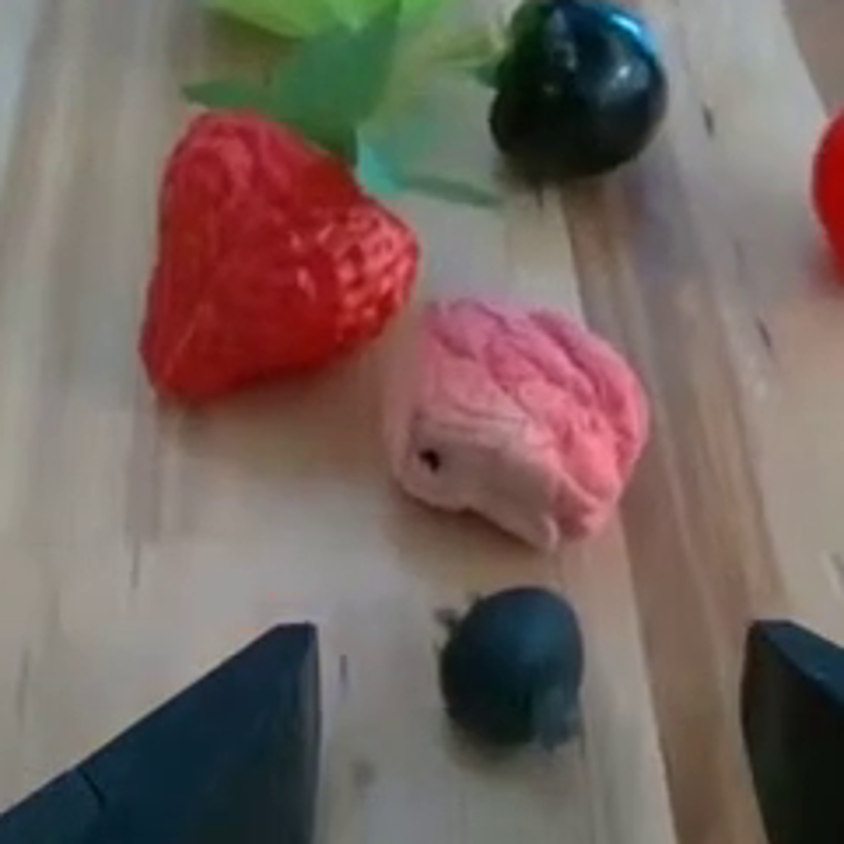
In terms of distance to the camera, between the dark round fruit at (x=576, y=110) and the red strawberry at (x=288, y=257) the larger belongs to the dark round fruit.
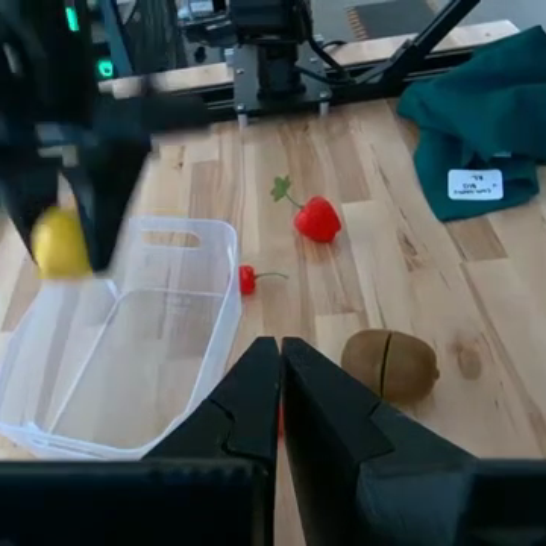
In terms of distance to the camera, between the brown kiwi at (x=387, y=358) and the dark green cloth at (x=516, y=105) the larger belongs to the dark green cloth.
